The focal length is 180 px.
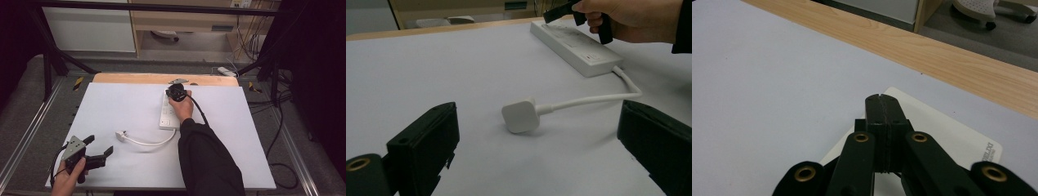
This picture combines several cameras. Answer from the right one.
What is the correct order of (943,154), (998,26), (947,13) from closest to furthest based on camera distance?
1. (943,154)
2. (998,26)
3. (947,13)

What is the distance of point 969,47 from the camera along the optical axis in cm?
119.7

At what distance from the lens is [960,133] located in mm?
115

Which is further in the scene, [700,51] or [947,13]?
[947,13]

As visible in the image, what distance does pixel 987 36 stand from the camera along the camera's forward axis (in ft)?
4.174

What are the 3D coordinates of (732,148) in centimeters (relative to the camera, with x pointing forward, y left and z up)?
(14.0, 10.5, -4.0)

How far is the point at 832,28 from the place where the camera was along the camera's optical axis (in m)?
0.280

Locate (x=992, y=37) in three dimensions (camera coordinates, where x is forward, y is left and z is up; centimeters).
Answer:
(126.6, -92.6, 44.2)

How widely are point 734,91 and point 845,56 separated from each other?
12.0cm

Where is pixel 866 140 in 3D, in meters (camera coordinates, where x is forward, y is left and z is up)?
(0.069, -0.001, -0.017)

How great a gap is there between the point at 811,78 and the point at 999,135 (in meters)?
0.177

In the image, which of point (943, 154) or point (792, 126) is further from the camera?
point (792, 126)

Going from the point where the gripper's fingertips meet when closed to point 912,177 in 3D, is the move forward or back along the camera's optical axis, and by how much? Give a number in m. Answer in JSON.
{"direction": "back", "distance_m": 0.044}

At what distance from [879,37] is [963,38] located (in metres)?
1.260

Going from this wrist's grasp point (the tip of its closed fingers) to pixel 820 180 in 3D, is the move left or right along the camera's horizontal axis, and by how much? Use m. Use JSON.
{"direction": "left", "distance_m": 0.023}

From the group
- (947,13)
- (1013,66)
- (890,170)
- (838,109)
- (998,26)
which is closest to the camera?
(890,170)

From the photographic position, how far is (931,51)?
0.239 meters

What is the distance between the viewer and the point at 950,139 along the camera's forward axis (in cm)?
11.3

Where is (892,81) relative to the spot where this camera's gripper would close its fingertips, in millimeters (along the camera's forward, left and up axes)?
(67, -19, 25)

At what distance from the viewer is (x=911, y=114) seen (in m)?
0.126

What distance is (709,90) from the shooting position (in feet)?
0.585

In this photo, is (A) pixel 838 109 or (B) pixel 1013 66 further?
(B) pixel 1013 66

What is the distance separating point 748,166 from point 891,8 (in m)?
1.369

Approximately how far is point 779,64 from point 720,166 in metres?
0.114

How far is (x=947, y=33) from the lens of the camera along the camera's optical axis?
1311 millimetres

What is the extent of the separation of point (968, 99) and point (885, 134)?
4.75 inches

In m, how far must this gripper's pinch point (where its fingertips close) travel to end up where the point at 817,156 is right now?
0.061
